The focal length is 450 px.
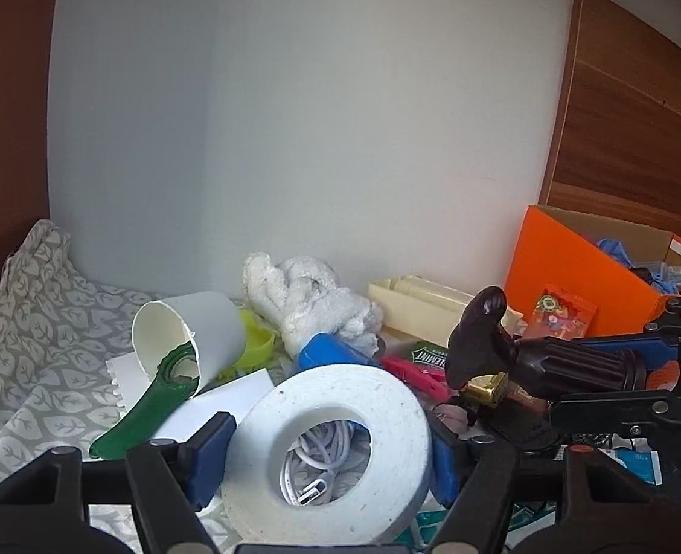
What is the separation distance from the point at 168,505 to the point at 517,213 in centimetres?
41.5

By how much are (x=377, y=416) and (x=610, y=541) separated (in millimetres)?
80

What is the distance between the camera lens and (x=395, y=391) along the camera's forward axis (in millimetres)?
132

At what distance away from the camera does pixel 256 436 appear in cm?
12.9

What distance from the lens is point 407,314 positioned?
301mm

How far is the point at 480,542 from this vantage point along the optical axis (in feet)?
0.20

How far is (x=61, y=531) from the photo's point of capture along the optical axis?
5.5cm

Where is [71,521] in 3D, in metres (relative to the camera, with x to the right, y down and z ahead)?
(-0.044, 0.039, 0.058)

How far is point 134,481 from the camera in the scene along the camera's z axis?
78 mm

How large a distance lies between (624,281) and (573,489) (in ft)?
0.91

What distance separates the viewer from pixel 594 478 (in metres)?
0.08

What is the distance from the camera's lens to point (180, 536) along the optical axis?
2.45 inches

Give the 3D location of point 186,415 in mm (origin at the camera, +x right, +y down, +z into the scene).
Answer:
(-79, 71, 220)

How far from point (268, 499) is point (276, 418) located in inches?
1.00

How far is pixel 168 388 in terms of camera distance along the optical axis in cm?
23.2

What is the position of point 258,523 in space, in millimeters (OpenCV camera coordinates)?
(-22, 67, 111)

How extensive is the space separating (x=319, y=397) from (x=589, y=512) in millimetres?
87
